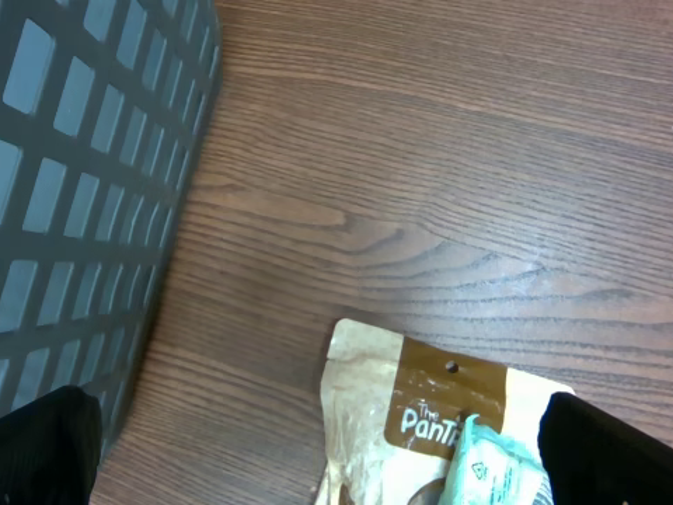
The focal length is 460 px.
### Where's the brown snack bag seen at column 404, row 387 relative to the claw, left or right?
right

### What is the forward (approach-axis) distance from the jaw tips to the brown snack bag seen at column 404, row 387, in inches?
5.4

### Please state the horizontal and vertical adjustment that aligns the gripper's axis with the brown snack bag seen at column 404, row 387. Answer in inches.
right by 2.1; down by 4.7

